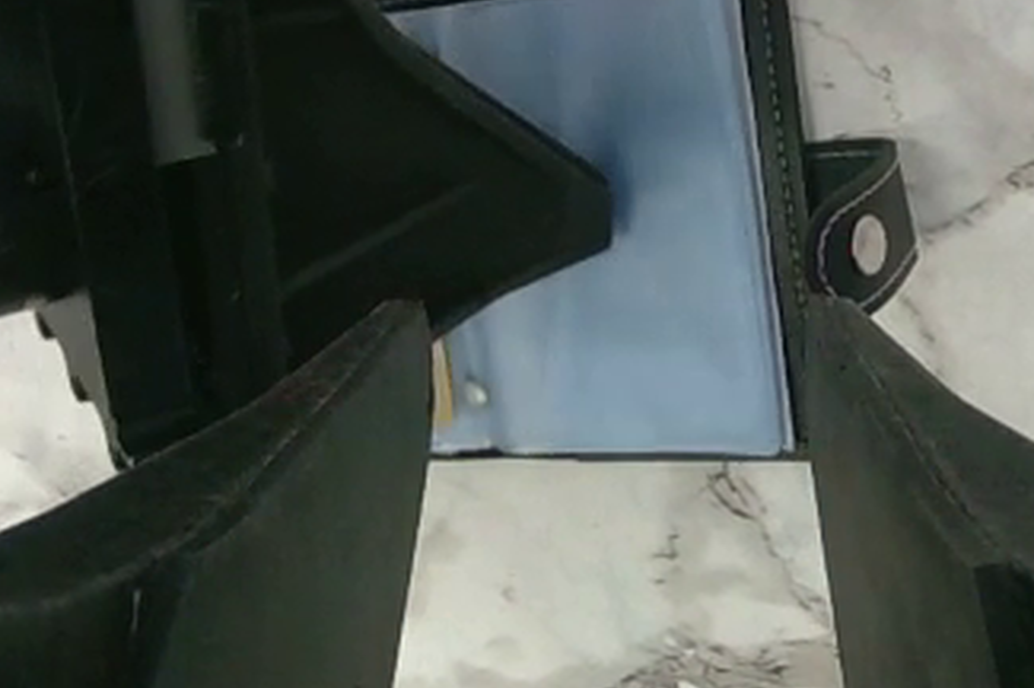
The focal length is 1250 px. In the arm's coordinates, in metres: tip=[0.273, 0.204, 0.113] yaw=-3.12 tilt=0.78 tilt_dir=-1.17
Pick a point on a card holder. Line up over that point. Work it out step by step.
Card holder: at (835, 205)
Where the gripper would land: (796, 197)
Error right in the image ≈ 0.011 m
Error up in the image ≈ 0.003 m
Image right, in the arm's axes = (cos(yaw), sin(yaw)) = (cos(-3.12), sin(-3.12)) = (-1.000, -0.022)
Image up, in the arm's axes = (-sin(yaw), cos(yaw)) = (0.022, -1.000)
Move = error right × image right + error up × image up = 0.011 × (-1.000, -0.022) + 0.003 × (0.022, -1.000) = (-0.011, -0.003) m
Target = tip + move = (0.273, 0.204) + (-0.011, -0.003) = (0.262, 0.201) m
Distance to move = √((-0.011)² + (-0.003)²) = 0.011 m
Lined up before moving (within 0.02 m)? 0.011 < 0.02, so yes
